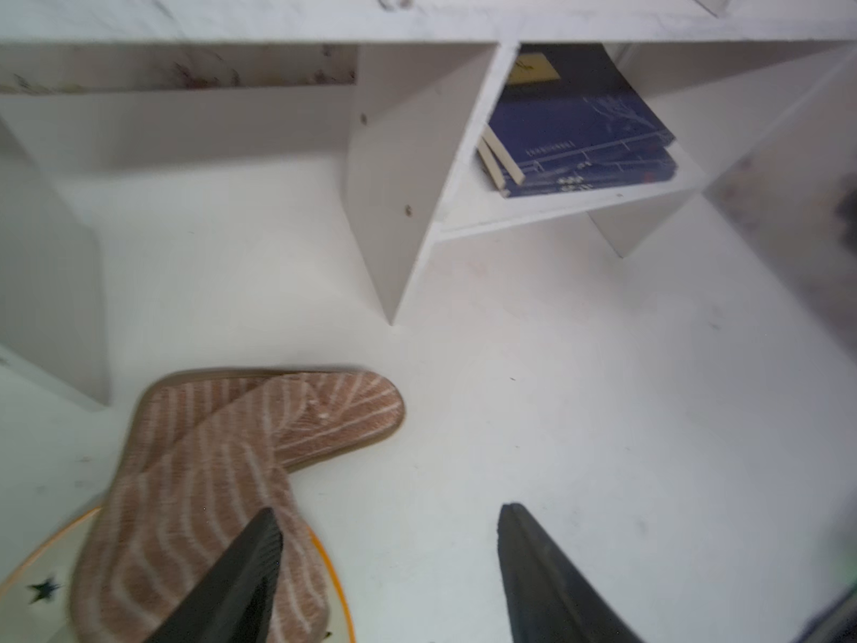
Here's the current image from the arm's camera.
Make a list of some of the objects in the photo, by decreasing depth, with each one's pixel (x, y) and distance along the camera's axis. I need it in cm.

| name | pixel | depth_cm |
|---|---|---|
| dark blue book | [583, 110] | 30.4 |
| white shelf | [477, 207] | 26.7 |
| brown striped cloth | [203, 453] | 24.7 |

